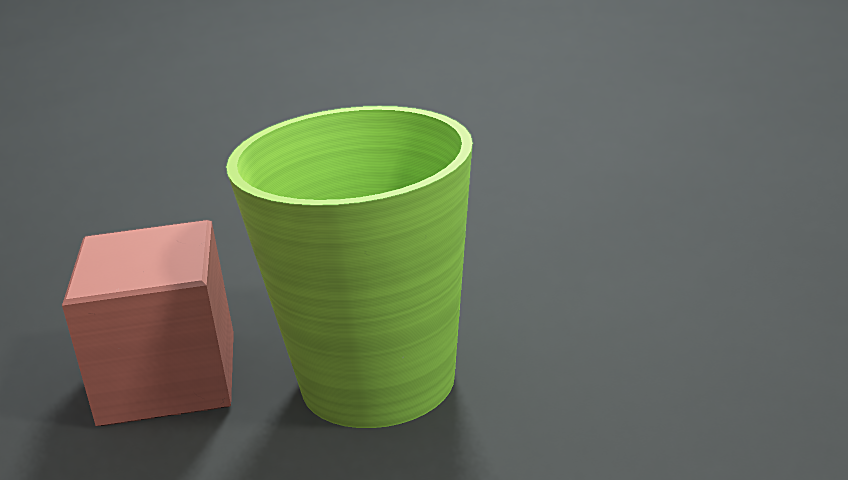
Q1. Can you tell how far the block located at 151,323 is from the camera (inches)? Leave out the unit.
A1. 12.8

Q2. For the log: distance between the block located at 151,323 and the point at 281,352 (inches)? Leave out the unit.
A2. 2.3

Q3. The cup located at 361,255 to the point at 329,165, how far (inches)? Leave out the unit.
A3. 2.5

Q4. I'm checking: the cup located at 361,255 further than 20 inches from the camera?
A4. No

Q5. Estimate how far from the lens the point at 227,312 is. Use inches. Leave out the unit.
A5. 14.6

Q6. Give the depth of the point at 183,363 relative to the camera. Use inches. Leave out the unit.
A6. 13.1

